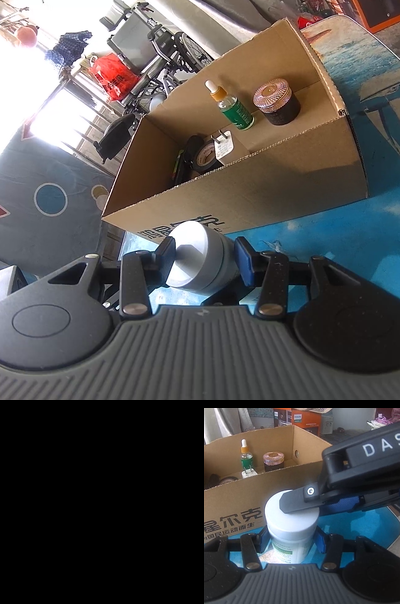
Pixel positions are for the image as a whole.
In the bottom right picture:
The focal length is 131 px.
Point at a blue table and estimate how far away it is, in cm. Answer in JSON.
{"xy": [368, 527], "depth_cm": 23.0}
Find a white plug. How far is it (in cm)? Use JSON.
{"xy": [249, 472], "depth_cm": 27.1}
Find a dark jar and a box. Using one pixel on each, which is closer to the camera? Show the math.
Dark jar: pixel (273, 462), depth: about 32.5 cm
Box: pixel (220, 500), depth: about 15.3 cm
Compare the depths: 15.3 < 32.5
Closer: box
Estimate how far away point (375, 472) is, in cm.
4.3
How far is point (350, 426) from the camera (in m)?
2.502
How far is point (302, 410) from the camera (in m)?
1.181
